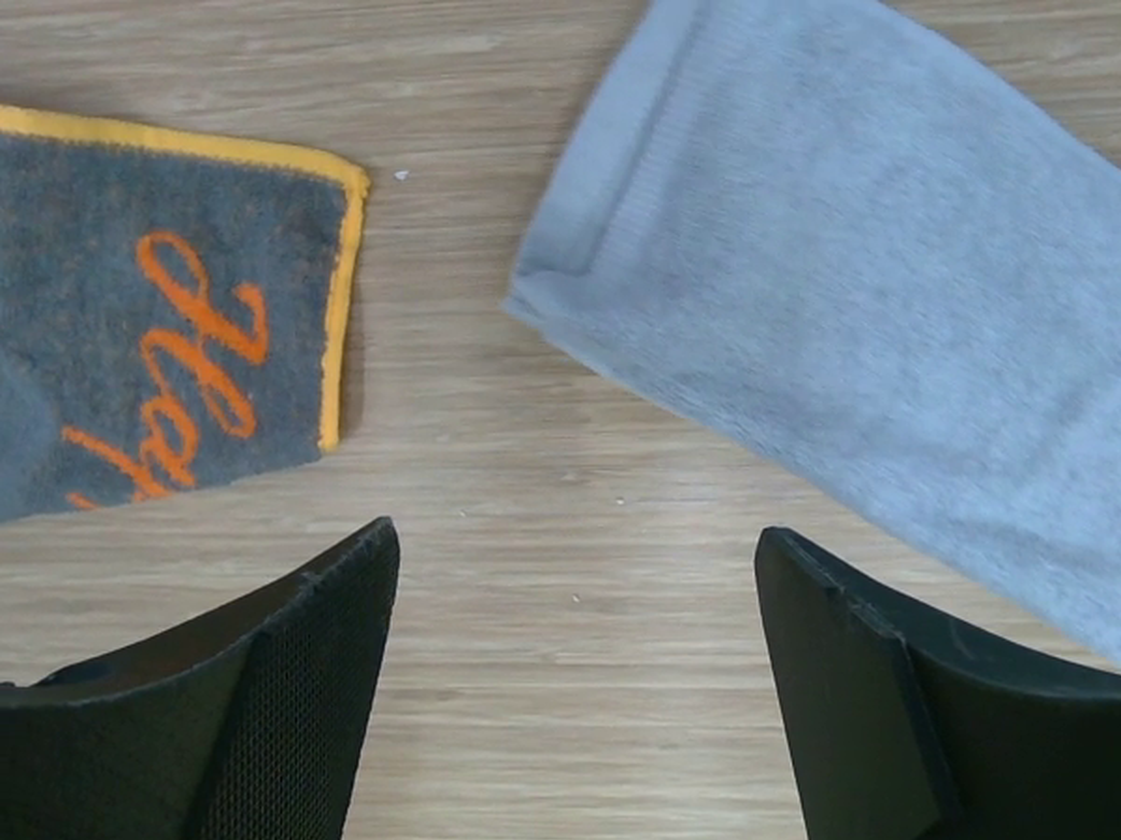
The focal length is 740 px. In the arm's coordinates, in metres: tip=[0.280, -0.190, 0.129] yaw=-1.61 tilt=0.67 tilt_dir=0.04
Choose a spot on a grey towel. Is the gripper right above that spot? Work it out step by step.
Grey towel: at (815, 234)
Going straight down, the gripper lands at: (607, 436)
Offset right in the image ≈ 0.064 m
Offset up in the image ≈ 0.068 m
Image right, in the arm's axes = (cos(yaw), sin(yaw)) = (cos(-1.61), sin(-1.61)) = (-0.039, -0.999)
Image up, in the arm's axes = (-sin(yaw), cos(yaw)) = (0.999, -0.039)
Move = offset right × image right + offset up × image up = 0.064 × (-0.039, -0.999) + 0.068 × (0.999, -0.039) = (0.065, -0.067) m
Goal = tip + move = (0.280, -0.190) + (0.065, -0.067) = (0.345, -0.257) m
Length of the move = √(0.065² + (-0.067)²) = 0.093 m
Lined up (within 0.02 m)? 0.093 ≥ 0.02, so no
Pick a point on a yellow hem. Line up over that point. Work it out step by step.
Yellow hem: at (30, 122)
Going straight down, the gripper lands at: (607, 436)
Offset right in the image ≈ -0.185 m
Offset up in the image ≈ 0.105 m
Image right, in the arm's axes = (cos(yaw), sin(yaw)) = (cos(-1.61), sin(-1.61)) = (-0.039, -0.999)
Image up, in the arm's axes = (-sin(yaw), cos(yaw)) = (0.999, -0.039)
Move = offset right × image right + offset up × image up = -0.185 × (-0.039, -0.999) + 0.105 × (0.999, -0.039) = (0.112, 0.181) m
Goal = tip + move = (0.280, -0.190) + (0.112, 0.181) = (0.392, -0.009) m
Length of the move = √(0.112² + 0.181²) = 0.213 m
Lined up before the move (within 0.02 m)? 0.213 ≥ 0.02, so no
